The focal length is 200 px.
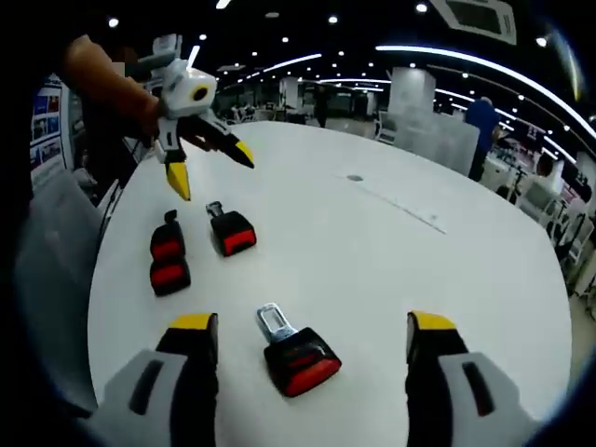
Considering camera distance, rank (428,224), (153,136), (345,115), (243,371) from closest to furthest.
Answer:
1. (243,371)
2. (153,136)
3. (428,224)
4. (345,115)

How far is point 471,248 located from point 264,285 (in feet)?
1.192

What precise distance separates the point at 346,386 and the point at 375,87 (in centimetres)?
665.2

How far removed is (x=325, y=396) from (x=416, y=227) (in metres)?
0.305

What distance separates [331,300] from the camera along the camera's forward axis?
0.652 feet

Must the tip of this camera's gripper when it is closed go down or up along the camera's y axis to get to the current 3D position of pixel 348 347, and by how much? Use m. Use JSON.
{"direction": "down", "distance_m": 0.048}

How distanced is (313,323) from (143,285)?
221 millimetres

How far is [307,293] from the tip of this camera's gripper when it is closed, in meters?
0.079

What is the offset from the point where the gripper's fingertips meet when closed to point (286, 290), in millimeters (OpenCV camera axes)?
(-24, 6, 82)

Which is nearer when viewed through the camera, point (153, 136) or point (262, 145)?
point (153, 136)

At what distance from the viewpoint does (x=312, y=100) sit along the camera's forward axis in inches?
205.83

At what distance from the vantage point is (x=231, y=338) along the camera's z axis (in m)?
0.156

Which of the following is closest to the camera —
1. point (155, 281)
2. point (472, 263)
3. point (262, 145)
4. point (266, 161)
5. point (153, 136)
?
point (155, 281)

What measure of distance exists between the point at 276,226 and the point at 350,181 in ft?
0.819

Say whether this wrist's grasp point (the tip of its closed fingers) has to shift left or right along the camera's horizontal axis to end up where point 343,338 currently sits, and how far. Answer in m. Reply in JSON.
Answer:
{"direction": "right", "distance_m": 0.032}

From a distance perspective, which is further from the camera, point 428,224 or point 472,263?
point 428,224

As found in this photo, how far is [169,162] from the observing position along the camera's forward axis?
0.185 metres

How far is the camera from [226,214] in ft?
0.896

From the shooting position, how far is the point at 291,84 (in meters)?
4.994

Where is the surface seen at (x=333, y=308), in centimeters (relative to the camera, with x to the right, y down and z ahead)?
(3.0, 8.3, 19.0)

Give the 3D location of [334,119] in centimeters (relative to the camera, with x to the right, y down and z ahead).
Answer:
(90.0, -328.4, 525.3)

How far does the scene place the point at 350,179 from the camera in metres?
0.473

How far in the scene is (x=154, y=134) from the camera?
203mm

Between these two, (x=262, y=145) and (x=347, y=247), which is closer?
(x=347, y=247)

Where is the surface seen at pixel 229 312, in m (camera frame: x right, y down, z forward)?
(-0.077, 0.086, 0.179)

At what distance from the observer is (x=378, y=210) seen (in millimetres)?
354

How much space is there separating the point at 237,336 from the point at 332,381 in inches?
3.80
